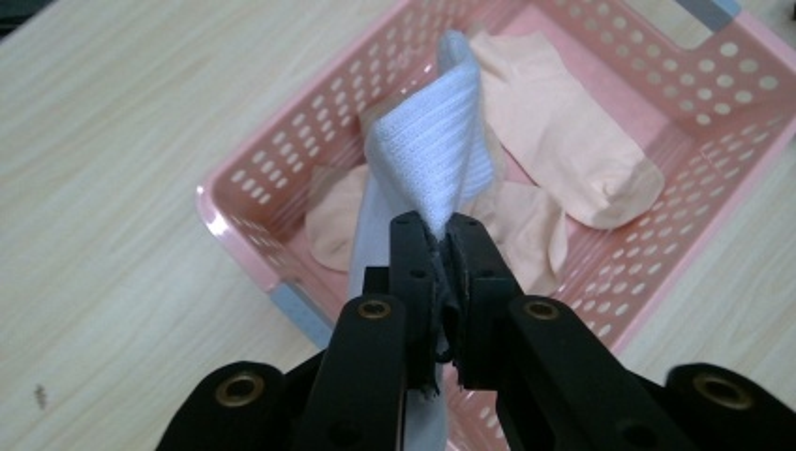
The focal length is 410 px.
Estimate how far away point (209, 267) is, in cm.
28.2
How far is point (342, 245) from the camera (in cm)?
28.2
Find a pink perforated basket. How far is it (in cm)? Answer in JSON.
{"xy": [701, 102], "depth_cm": 28.3}
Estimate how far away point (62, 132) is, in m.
0.294
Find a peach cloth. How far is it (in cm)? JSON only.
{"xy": [562, 136], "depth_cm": 30.2}
